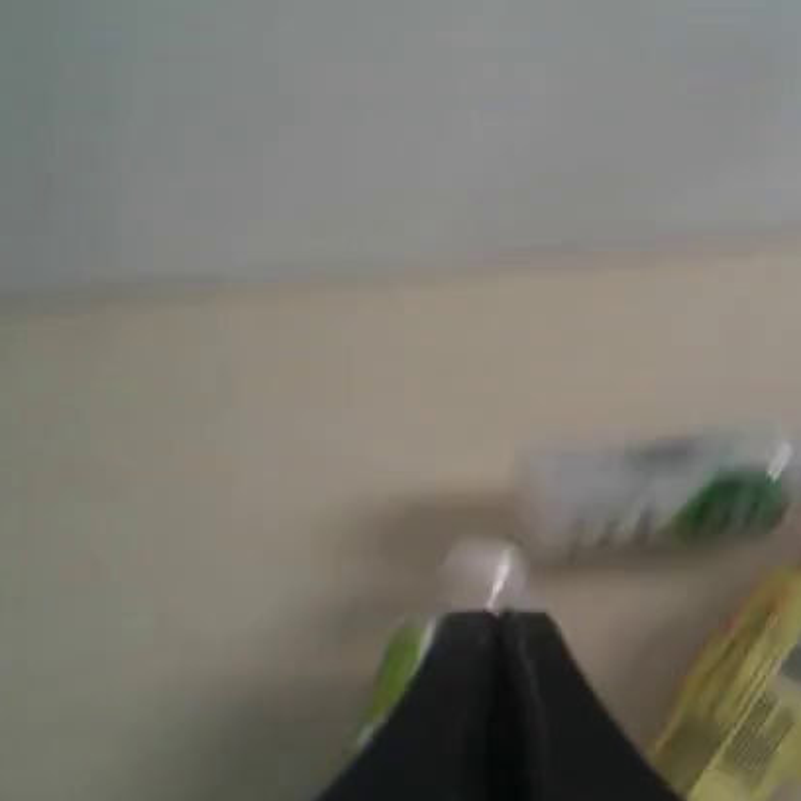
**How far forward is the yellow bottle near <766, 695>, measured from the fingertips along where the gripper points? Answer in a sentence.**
Depth-wise, along the approach, the yellow bottle near <766, 695> lies in front of the fingers by 26.6 centimetres.

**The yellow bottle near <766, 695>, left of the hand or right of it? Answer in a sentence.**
To bring the tool in line with the yellow bottle near <766, 695>, nudge it right.

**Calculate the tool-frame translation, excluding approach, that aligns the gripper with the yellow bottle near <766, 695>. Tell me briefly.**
Shift 12.1 centimetres right and 19.5 centimetres down.

